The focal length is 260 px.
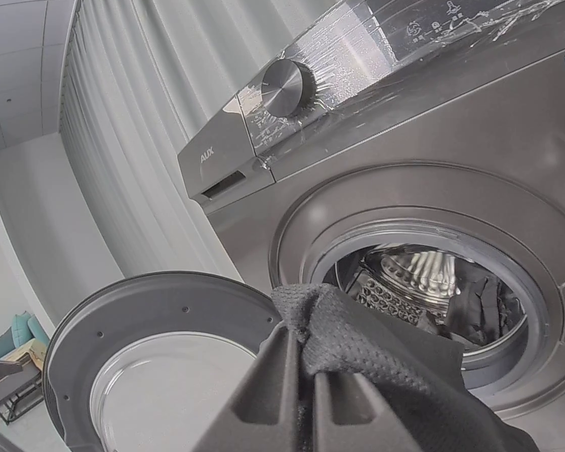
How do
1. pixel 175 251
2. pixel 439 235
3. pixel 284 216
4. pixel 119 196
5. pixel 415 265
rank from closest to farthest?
1. pixel 439 235
2. pixel 284 216
3. pixel 415 265
4. pixel 175 251
5. pixel 119 196

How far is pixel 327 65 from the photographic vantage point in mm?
206

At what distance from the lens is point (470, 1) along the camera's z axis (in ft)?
0.370

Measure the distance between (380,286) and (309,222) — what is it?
433 millimetres

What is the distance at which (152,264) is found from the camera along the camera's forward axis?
7.788 feet

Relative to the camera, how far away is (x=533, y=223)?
17.0cm

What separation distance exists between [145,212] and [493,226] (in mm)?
2170

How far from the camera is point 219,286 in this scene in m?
0.386

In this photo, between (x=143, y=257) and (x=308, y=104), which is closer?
(x=308, y=104)

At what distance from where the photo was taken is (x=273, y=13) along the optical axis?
0.721 m

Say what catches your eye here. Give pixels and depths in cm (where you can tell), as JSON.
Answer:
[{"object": "drum", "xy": [431, 292], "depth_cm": 61.7}, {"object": "garment", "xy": [399, 383]}]

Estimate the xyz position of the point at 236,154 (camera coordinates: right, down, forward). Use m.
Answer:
(-0.060, -0.091, 0.328)

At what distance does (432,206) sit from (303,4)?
29.14 inches

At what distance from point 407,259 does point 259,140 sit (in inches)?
20.08

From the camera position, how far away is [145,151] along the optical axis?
1554 millimetres

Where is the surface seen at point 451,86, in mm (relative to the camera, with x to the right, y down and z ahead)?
(127, -101, 156)

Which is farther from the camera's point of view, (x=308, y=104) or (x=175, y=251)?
(x=175, y=251)

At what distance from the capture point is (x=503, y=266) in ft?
0.659
